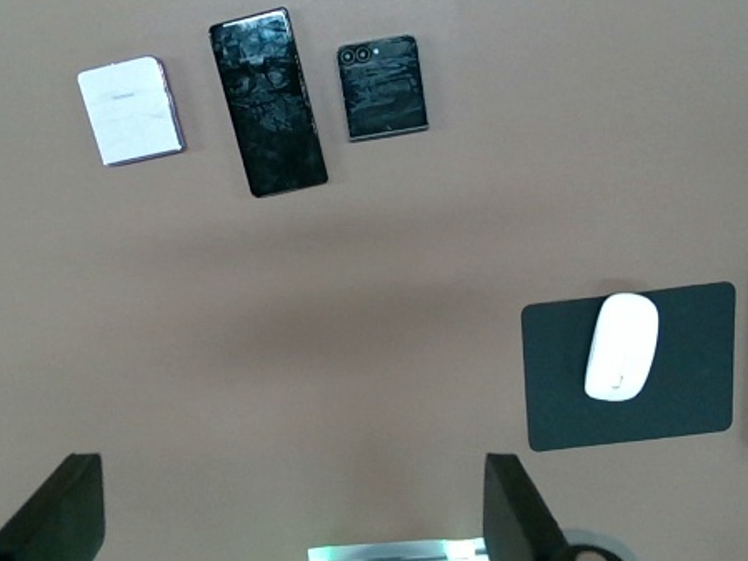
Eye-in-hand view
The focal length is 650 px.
- If the phone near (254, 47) stays put and the white mouse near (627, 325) is nudged sideways toward it, is the white mouse nudged left or right?
- left
- If the phone and the white mouse swapped places, would the phone end up farther right in the picture?
- yes
